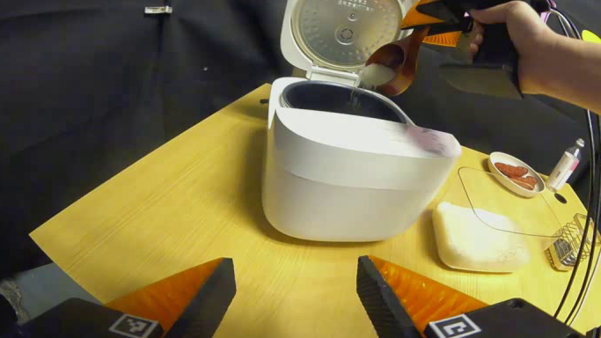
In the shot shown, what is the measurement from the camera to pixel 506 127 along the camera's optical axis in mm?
732

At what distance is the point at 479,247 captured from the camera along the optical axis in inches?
12.92

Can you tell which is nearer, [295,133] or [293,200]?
[295,133]

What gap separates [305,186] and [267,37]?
0.702m

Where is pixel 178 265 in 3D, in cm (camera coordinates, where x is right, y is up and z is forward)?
(-14.3, -13.5, 29.7)

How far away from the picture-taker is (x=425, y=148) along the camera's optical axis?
0.278 metres

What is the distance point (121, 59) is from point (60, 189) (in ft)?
1.663

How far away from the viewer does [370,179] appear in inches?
11.26

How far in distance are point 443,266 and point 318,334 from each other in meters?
0.225

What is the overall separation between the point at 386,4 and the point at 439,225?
428mm

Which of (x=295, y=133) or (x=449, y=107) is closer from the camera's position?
(x=295, y=133)

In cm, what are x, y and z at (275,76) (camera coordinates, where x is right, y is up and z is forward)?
(-8.0, 34.2, 86.6)

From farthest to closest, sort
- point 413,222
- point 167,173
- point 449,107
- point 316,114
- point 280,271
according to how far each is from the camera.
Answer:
point 449,107 → point 167,173 → point 413,222 → point 280,271 → point 316,114

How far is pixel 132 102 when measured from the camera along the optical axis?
0.796 metres

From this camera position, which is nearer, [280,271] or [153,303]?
[153,303]

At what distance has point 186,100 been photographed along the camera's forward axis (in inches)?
36.26

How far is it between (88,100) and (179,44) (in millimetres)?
376

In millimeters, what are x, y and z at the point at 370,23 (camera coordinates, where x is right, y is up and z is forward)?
(126, 286, 421)

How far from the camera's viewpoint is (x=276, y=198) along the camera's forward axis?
318 mm

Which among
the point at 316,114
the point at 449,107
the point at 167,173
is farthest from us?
the point at 449,107

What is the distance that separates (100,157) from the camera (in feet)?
2.515

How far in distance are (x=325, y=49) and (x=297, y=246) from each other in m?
0.375

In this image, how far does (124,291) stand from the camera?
241 millimetres
